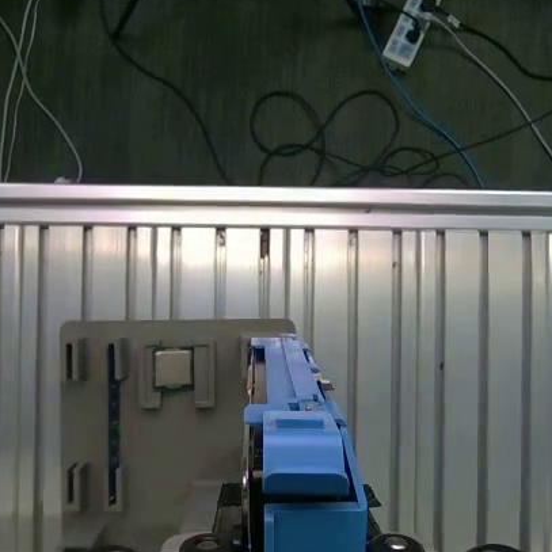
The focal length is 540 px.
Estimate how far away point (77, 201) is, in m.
0.49
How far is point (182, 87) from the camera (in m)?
1.34
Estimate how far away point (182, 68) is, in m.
1.34
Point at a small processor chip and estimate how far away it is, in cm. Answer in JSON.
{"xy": [172, 368], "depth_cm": 46.5}
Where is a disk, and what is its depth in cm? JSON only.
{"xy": [301, 444], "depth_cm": 11.9}
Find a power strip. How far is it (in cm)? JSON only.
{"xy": [412, 15], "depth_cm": 131.3}
